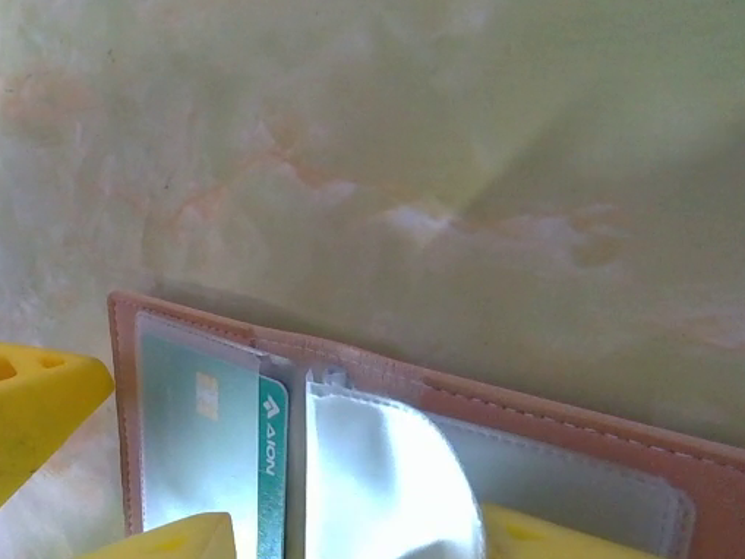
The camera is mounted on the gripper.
The teal credit card at <270, 457> left of gripper? True or false? true
Given a maximum fingertip travel of 50 mm, is the reddish-brown card holder at <565, 425> within reach of the gripper? True or false? true
